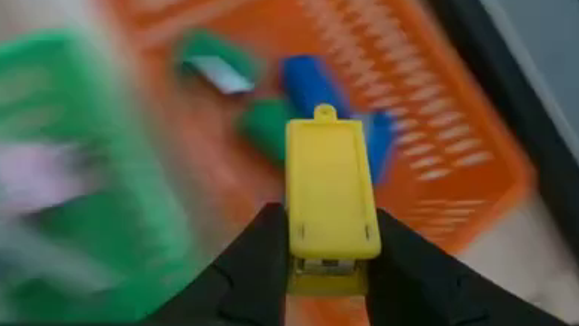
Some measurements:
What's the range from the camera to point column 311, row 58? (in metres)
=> 0.229 m.
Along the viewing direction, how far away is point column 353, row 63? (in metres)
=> 0.249 m.
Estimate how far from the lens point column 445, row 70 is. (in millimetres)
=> 214 mm.
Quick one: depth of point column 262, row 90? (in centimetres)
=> 23.4 cm.
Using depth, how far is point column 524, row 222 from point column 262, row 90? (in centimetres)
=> 16.0 cm.
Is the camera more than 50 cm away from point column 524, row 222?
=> Nope.
